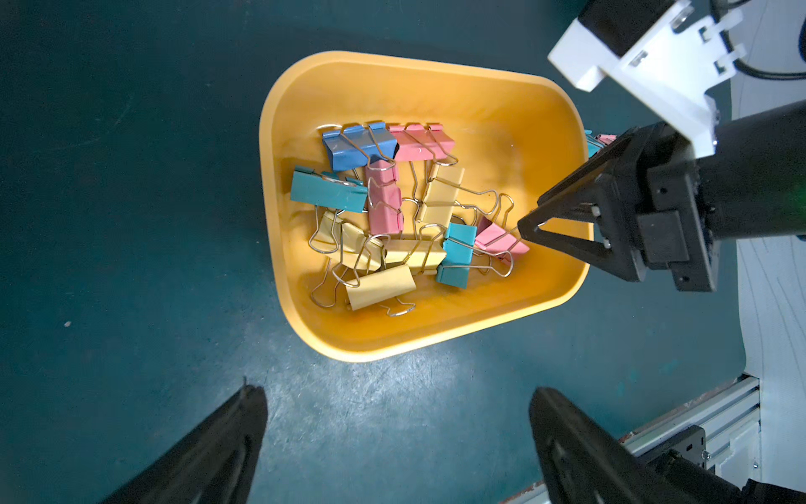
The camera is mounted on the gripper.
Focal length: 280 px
> What's the end-to-end length of the teal clip @ column 320, row 190? Use a full sentence.
Along its longest axis, the teal clip @ column 320, row 190 measures 5.0 centimetres.
